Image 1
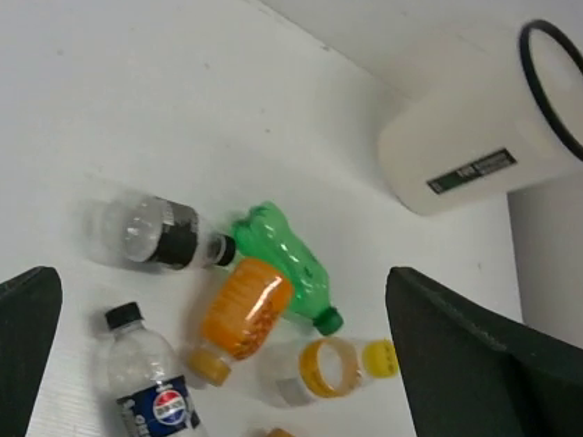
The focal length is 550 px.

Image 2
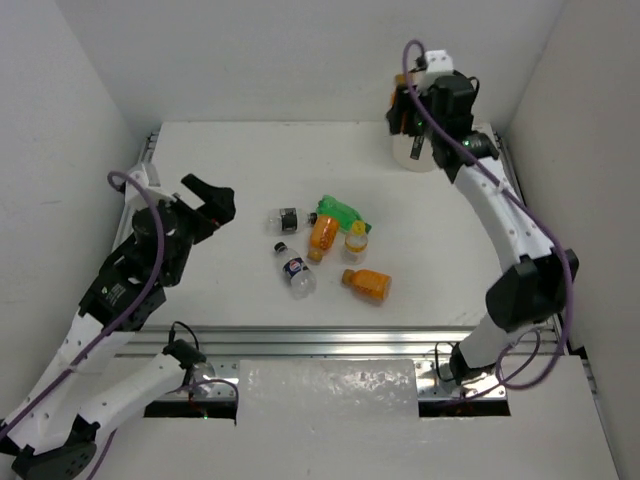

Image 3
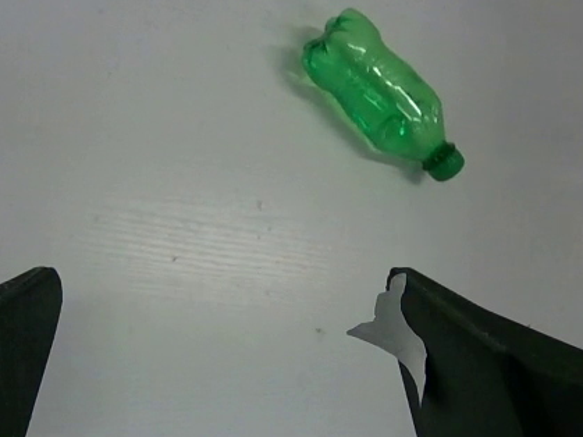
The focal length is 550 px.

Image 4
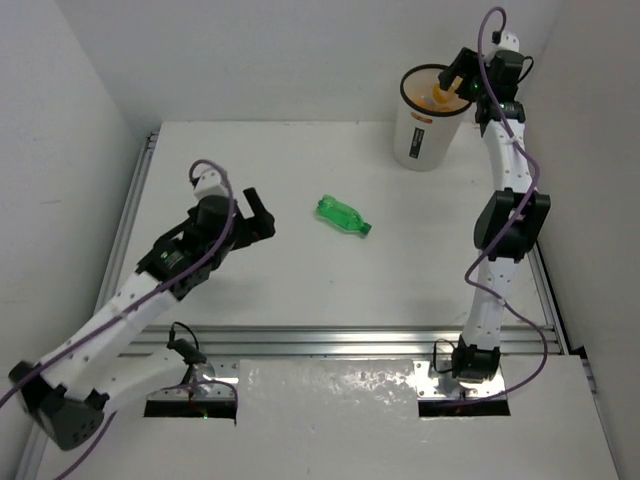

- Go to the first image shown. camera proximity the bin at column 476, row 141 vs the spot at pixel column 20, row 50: The spot at pixel column 20, row 50.
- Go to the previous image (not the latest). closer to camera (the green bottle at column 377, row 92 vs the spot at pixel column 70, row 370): The spot at pixel column 70, row 370.
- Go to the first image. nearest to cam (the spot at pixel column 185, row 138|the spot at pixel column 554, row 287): The spot at pixel column 185, row 138.
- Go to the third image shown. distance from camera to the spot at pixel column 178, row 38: 393 millimetres.
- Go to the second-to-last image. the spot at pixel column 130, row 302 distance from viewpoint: 355 millimetres.
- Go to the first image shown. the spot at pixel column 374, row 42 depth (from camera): 801 millimetres.
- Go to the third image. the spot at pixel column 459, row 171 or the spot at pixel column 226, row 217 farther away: The spot at pixel column 459, row 171.
